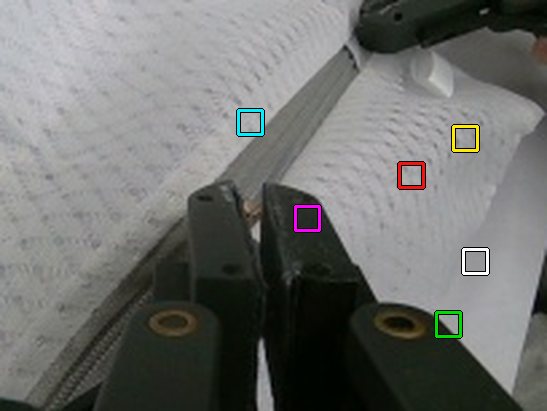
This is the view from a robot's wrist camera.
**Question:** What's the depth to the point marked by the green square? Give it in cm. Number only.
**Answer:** 23

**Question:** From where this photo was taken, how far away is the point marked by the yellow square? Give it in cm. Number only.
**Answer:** 20

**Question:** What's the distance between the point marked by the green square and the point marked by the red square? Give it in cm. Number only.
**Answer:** 7

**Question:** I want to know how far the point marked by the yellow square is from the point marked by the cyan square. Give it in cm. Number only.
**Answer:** 8

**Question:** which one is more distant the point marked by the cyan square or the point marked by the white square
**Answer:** point marked by the white square

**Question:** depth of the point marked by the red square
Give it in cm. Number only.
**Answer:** 18

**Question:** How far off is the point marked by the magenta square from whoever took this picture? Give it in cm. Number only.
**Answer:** 10

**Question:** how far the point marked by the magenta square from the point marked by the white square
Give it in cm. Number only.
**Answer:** 17

